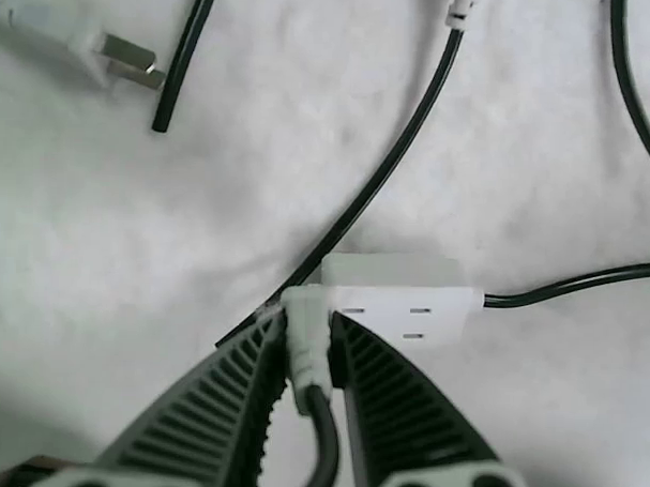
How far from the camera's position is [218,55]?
145 mm

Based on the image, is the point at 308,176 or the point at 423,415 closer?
the point at 423,415

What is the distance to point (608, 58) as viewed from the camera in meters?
0.15

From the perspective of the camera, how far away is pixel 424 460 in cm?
8.3

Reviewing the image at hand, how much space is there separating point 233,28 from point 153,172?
0.05 m

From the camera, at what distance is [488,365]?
19.6cm

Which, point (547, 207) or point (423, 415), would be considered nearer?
point (423, 415)

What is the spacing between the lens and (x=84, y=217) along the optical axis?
0.16 metres

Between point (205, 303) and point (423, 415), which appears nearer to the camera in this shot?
point (423, 415)

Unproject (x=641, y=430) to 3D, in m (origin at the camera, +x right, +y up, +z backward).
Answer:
(0.139, -0.082, -0.216)

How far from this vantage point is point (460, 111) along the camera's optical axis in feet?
0.52

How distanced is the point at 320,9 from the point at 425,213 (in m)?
0.07

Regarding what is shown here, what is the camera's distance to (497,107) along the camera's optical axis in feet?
0.52

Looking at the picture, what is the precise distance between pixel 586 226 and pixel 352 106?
9.4 centimetres

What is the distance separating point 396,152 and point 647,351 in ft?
0.44

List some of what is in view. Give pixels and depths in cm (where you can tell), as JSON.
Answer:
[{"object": "counter", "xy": [110, 252], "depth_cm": 16.9}, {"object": "loose plug", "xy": [117, 57], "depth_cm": 14.1}, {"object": "white outlet strip", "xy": [425, 299]}, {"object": "white two-prong plug", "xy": [300, 341], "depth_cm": 11.7}]

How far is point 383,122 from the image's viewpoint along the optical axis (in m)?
0.16

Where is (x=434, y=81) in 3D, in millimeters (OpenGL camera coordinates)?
(34, 50, -150)
